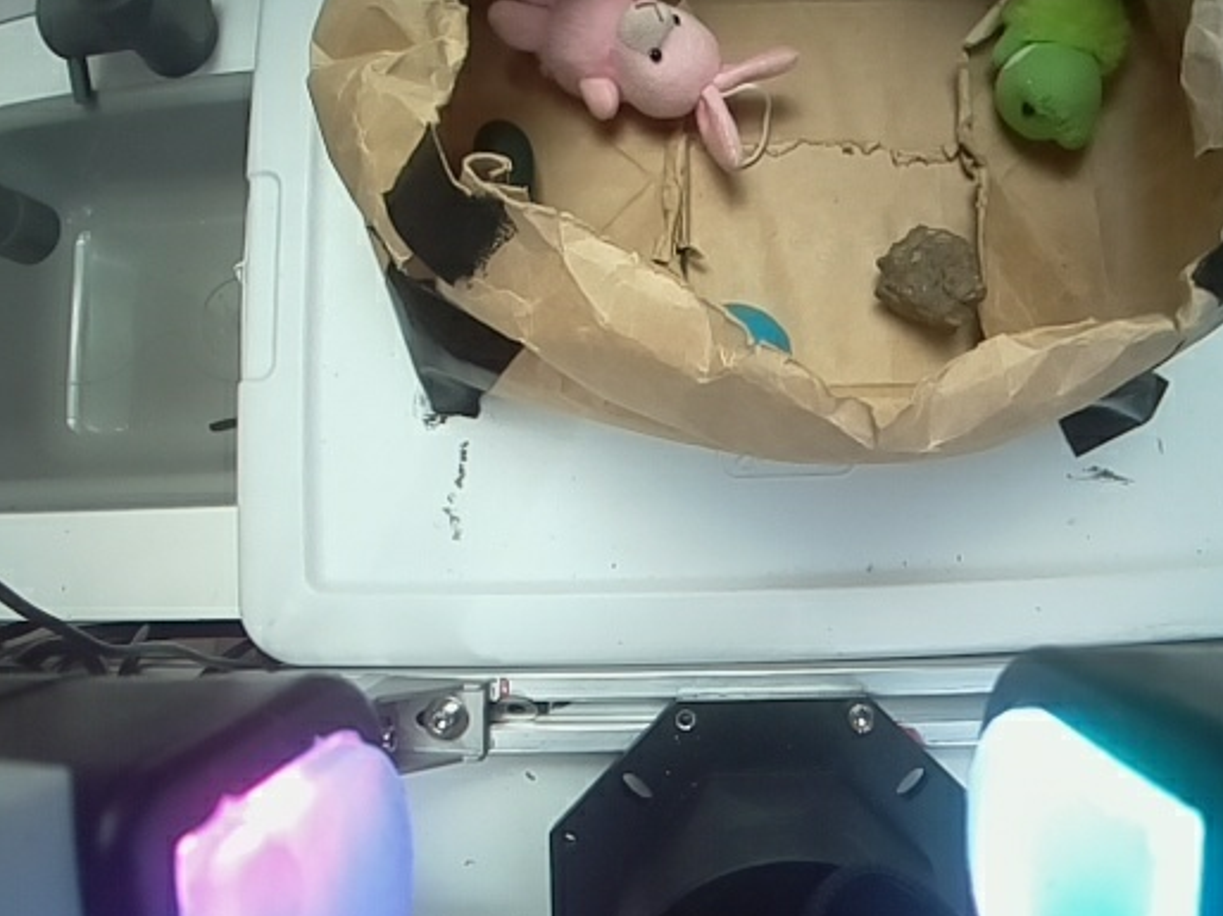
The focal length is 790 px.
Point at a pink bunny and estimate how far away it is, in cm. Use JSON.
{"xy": [612, 44], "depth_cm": 26.9}
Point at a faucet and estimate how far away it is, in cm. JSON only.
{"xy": [120, 1], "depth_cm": 29.2}
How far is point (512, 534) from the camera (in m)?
0.288
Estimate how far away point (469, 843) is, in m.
0.285
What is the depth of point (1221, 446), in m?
0.285
